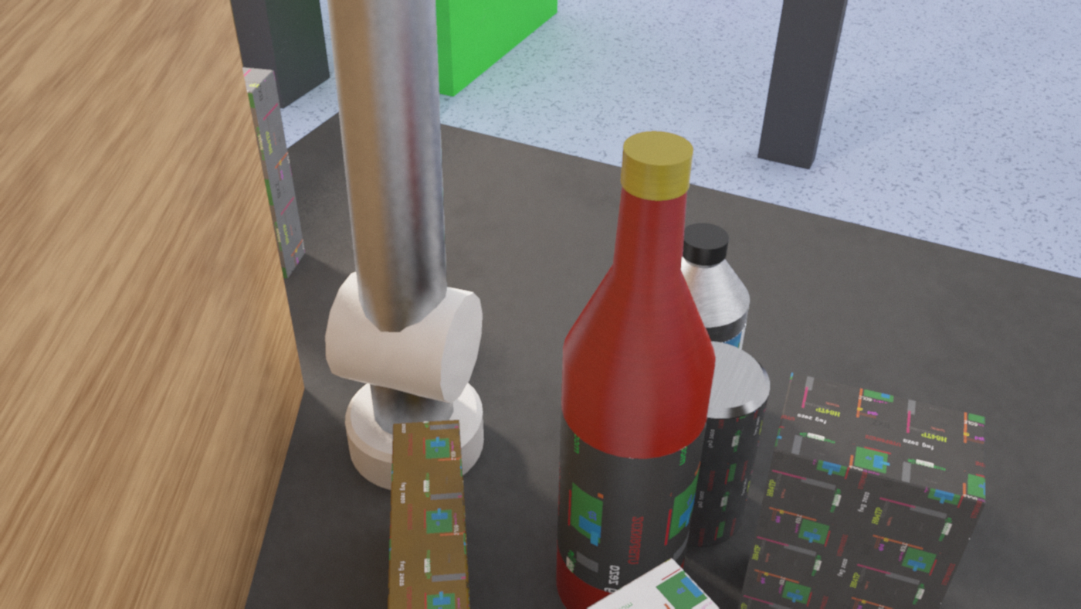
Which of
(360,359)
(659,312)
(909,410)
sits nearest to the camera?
(659,312)

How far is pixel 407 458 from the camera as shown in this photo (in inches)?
21.77

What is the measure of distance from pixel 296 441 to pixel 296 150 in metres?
0.427

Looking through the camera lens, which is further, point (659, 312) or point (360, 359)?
point (360, 359)

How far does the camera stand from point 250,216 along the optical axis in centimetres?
59.0

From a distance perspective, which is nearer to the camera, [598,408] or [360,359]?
[598,408]

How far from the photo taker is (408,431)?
57.0 centimetres

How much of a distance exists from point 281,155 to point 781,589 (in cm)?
51.6

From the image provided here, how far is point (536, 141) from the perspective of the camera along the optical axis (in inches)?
100.71

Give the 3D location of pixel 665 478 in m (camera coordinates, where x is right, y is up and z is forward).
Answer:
(0.063, -0.088, 0.488)

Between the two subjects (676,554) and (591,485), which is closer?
(591,485)

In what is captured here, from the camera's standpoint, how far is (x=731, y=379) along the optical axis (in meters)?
0.562

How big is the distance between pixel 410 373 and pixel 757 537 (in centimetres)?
22.5

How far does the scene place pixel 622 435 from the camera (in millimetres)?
467

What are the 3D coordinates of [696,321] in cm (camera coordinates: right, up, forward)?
(7.4, -0.8, 45.9)

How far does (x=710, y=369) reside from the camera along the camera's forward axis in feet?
1.540

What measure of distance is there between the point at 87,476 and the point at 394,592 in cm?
16.7

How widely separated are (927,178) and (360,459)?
6.974 feet

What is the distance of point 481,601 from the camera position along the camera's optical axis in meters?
0.585

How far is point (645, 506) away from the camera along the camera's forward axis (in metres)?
0.498

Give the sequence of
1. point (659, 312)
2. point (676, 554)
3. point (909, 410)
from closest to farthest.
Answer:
point (659, 312) → point (909, 410) → point (676, 554)

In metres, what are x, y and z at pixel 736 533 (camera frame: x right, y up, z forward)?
(0.127, -0.148, 0.627)

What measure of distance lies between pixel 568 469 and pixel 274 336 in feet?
0.801
